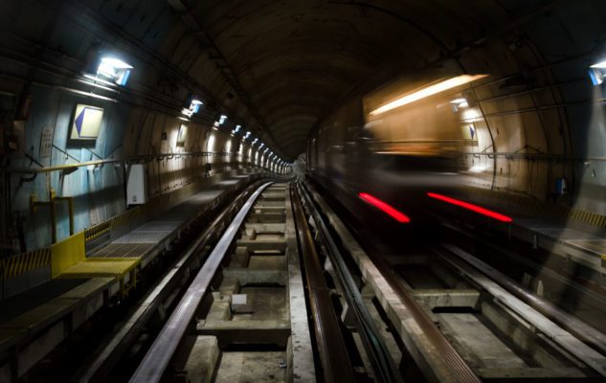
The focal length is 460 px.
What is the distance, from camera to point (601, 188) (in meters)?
9.59

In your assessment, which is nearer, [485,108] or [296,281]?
[296,281]

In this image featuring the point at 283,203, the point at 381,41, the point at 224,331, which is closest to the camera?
the point at 224,331

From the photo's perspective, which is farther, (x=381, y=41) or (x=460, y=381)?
(x=381, y=41)

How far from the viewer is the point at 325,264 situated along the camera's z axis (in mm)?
8734

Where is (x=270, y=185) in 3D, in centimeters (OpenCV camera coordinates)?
(-204, -39, 2900)

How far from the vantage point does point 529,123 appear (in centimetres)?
1144

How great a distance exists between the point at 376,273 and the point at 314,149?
1618 cm

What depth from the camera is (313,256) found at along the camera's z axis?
884cm

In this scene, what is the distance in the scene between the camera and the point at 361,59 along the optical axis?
47.9 ft

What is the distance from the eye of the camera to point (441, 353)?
4422 mm

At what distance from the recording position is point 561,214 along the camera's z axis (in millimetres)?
10758

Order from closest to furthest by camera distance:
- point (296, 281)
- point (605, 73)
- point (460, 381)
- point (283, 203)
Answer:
point (460, 381)
point (296, 281)
point (605, 73)
point (283, 203)

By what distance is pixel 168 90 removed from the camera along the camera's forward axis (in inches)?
408

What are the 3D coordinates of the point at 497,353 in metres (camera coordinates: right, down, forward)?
(2.26, 1.88, 5.38)

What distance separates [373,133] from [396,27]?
4542 millimetres

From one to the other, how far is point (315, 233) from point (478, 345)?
683 cm

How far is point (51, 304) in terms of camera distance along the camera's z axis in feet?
16.2

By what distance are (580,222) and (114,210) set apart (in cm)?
960

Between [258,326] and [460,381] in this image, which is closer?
[460,381]

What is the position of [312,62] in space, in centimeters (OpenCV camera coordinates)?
(34, -452, 1627)

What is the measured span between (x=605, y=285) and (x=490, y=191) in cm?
642

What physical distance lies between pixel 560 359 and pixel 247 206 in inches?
467
